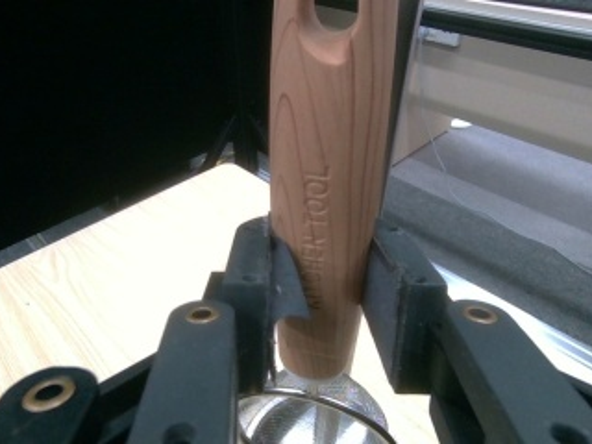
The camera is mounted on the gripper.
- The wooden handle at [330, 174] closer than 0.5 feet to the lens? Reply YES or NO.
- YES.
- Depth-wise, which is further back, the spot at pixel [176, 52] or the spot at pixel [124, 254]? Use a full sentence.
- In this photo, of the spot at pixel [176, 52] and the spot at pixel [124, 254], the more distant one is the spot at pixel [176, 52].
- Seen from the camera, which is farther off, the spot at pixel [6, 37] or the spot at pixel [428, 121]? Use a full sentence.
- Between the spot at pixel [6, 37] and the spot at pixel [428, 121], the object deeper in the scene is the spot at pixel [428, 121].
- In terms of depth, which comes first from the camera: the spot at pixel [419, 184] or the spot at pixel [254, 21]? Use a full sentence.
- Weighing the spot at pixel [419, 184] against the spot at pixel [254, 21] for camera distance, the nearer is the spot at pixel [254, 21].
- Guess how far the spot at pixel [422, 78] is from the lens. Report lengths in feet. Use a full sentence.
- The distance between the lens and the spot at pixel [422, 78] is 5.3 feet.
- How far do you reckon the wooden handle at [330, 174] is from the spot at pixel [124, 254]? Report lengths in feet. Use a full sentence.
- The real-world distance between the wooden handle at [330, 174] and the spot at pixel [124, 254] is approximately 1.7 feet.
